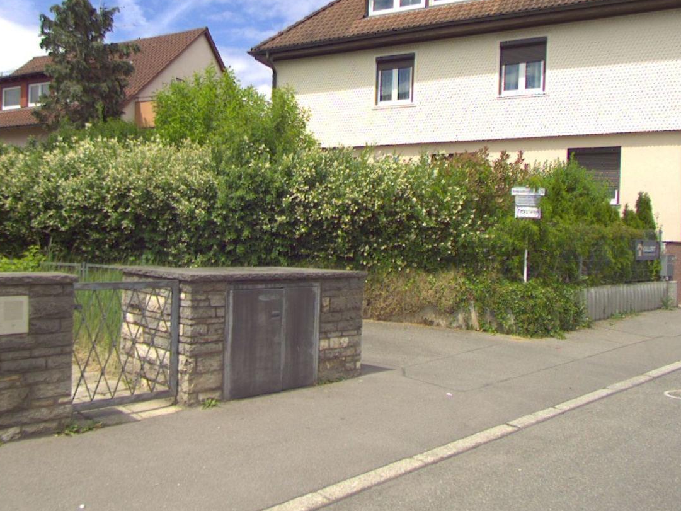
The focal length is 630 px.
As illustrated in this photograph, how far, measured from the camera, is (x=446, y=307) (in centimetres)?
1064

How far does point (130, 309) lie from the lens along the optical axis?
199 inches

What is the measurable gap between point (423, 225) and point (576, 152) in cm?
653

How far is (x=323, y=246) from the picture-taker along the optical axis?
11267 mm

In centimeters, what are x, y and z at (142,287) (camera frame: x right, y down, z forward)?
(-181, 28, 552)

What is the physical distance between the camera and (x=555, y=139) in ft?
56.3

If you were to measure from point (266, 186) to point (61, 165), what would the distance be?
4.44m

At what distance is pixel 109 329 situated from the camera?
6.72 metres

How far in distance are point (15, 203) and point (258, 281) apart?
8020 mm

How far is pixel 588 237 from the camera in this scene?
1181 centimetres

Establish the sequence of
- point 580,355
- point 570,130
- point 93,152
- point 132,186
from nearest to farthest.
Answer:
point 580,355
point 132,186
point 93,152
point 570,130

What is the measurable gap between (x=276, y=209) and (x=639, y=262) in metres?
7.82

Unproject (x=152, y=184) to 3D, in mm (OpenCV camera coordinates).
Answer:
(-3463, -1260, 11160)

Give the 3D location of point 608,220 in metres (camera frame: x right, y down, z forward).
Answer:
(5.21, -0.69, 13.46)

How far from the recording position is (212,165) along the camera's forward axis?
37.7 ft

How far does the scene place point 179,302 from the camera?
5.42 meters

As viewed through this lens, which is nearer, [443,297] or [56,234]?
[443,297]

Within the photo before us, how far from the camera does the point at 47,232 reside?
39.6 ft

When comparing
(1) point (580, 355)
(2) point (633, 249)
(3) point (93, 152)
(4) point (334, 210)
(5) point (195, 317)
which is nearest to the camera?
(5) point (195, 317)

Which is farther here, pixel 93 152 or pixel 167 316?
pixel 93 152

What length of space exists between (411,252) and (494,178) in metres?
1.92

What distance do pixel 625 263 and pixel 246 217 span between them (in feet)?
24.0

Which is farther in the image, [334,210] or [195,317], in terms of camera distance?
[334,210]
